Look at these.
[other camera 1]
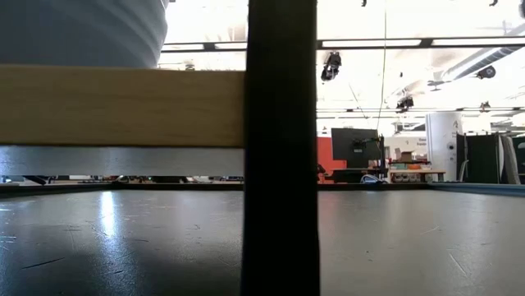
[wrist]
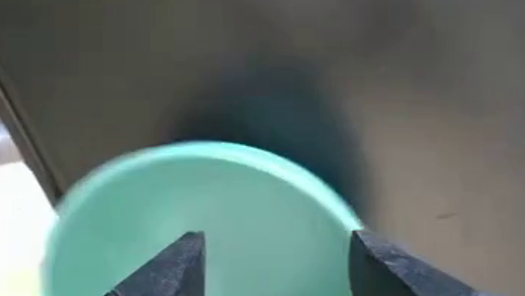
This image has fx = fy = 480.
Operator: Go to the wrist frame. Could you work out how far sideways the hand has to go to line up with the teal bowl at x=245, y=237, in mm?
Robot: left by 10 millimetres
